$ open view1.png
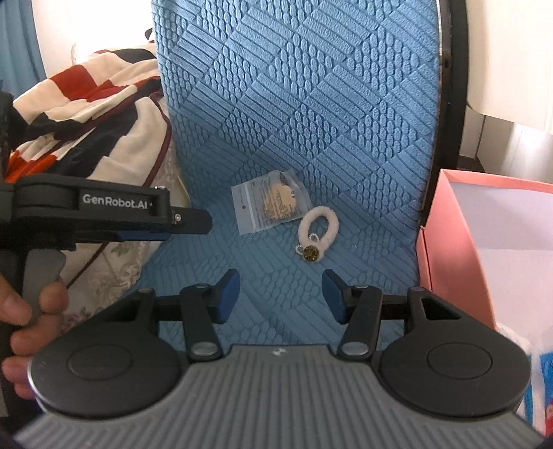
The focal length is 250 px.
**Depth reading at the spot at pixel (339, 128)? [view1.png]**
Estimated at 27.3 centimeters.

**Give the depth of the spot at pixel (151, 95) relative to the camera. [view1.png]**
Roughly 36.2 centimeters from the viewpoint.

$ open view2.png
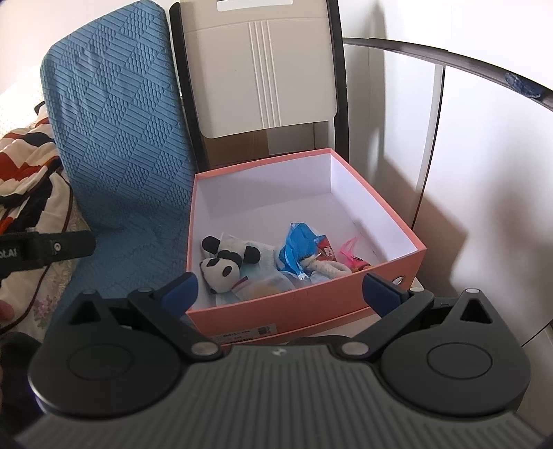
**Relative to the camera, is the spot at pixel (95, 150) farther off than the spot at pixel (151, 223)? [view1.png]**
yes

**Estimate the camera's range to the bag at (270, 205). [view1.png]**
The depth is 36.0 centimeters.

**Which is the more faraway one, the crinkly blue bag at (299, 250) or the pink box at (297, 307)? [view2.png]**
The crinkly blue bag is the farther one.

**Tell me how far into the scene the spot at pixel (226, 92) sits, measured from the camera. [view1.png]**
I'd estimate 28.9 centimeters.

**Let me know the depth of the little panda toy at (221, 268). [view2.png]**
Maybe 36.7 centimeters.

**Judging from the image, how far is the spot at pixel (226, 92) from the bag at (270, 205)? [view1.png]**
The distance is about 16.7 centimeters.

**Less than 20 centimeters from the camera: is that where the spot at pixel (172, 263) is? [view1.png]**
no

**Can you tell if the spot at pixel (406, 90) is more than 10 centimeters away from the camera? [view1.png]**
yes

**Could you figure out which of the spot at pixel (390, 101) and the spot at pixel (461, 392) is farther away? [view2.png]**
The spot at pixel (390, 101) is further.

